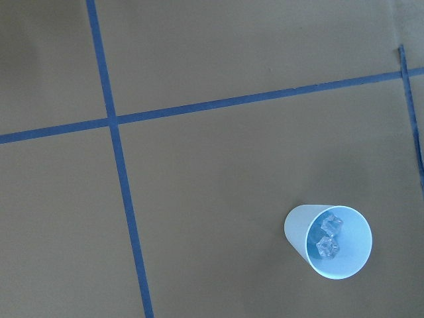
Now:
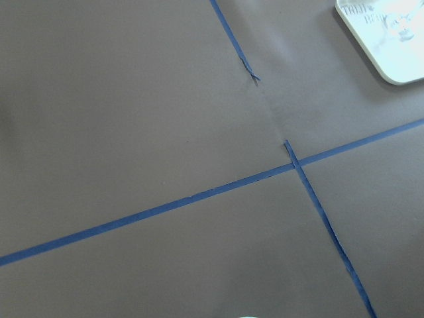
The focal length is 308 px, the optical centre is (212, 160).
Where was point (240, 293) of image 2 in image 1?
[322, 183]
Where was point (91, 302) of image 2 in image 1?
[198, 166]
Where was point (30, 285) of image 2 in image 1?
[149, 143]
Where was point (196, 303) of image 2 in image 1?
[284, 184]
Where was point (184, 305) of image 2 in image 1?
[274, 183]
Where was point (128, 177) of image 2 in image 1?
[238, 57]
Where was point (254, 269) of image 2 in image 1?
[339, 166]
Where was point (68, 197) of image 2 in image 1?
[182, 68]
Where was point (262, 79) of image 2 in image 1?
out of view
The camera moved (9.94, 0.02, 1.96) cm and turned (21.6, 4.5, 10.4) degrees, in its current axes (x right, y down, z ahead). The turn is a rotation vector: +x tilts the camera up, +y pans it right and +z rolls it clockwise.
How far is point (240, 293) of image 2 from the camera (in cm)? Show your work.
Same point in image 1: (322, 183)
Lens distortion: small
Without the rotation = (322, 183) rotated by (-21.6, -4.5, -10.4) degrees = (318, 286)
Shift in x = 318 - 240 = 78 px
Pixels from centre = 318 - 212 = 106 px
Depth = (focal length * move right - pixels from centre * move ahead) / shift = (308 * 9.94 - 106 * 1.96) / 78 = (3061.52 - 207.76) / 78 = 2853.76 / 78 = 36.6 cm
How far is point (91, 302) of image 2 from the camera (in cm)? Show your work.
Same point in image 1: (198, 166)
Lens distortion: small
Without the rotation = (198, 166) rotated by (-21.6, -4.5, -10.4) degrees = (184, 294)
Shift in x = 184 - 91 = 93 px
Pixels from centre = 184 - 212 = -28 px
Depth = (focal length * move right - pixels from centre * move ahead) / shift = (308 * 9.94 - (-28) * 1.96) / 93 = (3061.52 - (-54.88)) / 93 = 3116.4 / 93 = 33.5 cm
